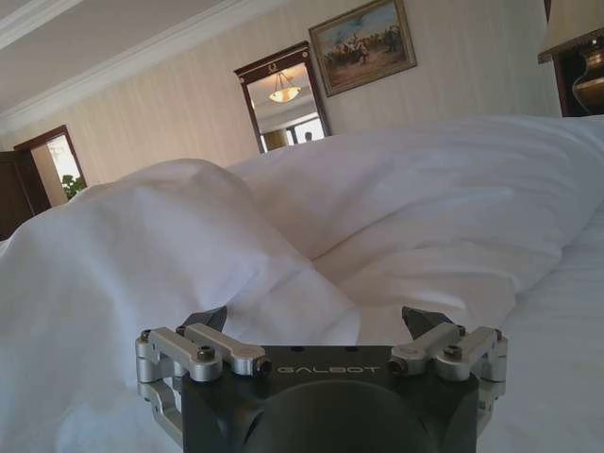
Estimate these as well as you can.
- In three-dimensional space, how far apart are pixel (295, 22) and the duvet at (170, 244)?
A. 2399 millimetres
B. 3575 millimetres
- B
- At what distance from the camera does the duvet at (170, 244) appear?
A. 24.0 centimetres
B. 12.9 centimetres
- A
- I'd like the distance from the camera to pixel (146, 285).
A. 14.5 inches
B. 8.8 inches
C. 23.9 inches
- B
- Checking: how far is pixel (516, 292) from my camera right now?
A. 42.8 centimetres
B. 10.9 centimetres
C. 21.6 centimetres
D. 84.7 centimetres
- A
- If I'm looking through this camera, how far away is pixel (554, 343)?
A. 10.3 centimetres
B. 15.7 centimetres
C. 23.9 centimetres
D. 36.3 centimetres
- D
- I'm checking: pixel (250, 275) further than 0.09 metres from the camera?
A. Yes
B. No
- A
